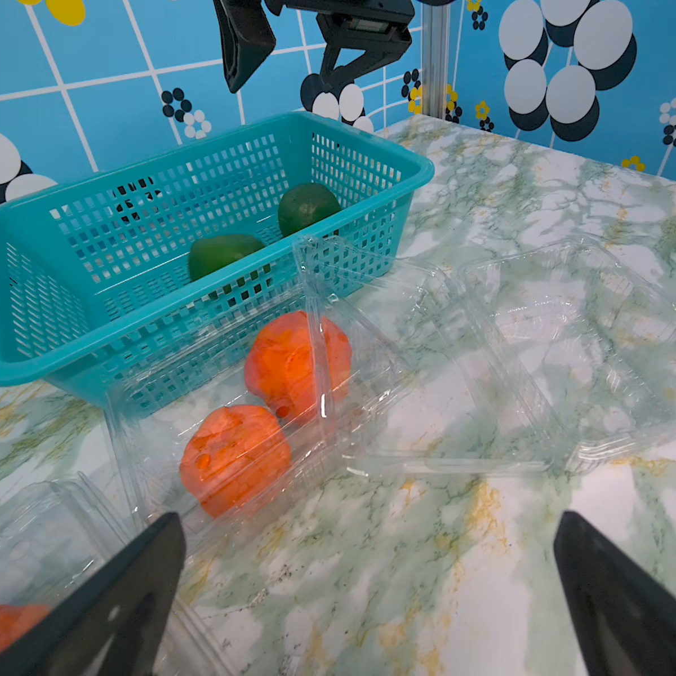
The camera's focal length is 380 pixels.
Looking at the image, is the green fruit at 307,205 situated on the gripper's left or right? left
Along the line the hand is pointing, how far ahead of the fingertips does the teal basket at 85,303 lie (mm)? 304 mm
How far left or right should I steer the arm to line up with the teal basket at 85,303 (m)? 0.294 m left
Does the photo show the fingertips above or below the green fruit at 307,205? below
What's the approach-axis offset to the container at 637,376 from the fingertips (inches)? 7.2 in
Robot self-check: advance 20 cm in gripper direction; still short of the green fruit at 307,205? yes
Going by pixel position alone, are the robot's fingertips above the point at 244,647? yes
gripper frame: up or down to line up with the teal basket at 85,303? down
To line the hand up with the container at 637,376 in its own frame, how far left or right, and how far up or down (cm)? 21.6 cm right / 8.5 cm down
